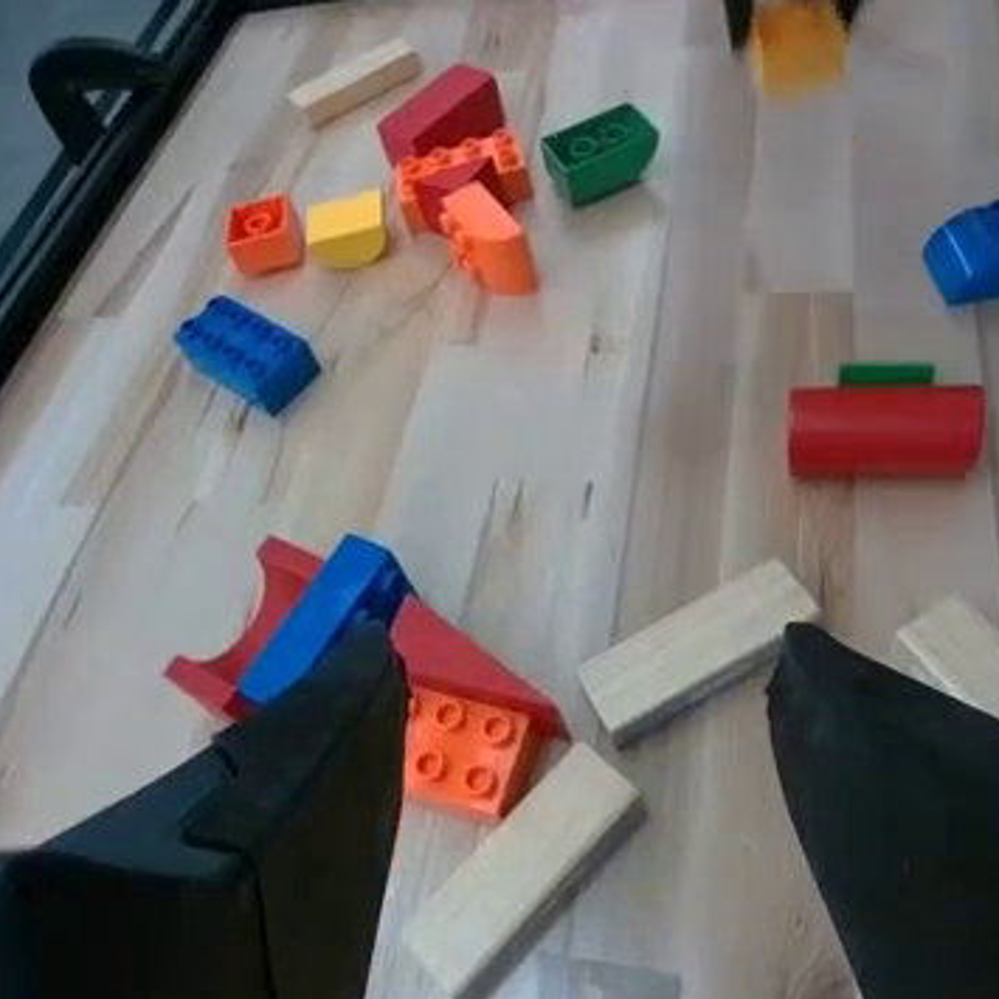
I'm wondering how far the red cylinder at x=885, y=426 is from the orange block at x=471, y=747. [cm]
17.1 cm
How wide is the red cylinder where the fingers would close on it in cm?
2.9 cm
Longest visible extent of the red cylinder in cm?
6.0 cm
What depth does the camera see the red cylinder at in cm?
30.1 cm
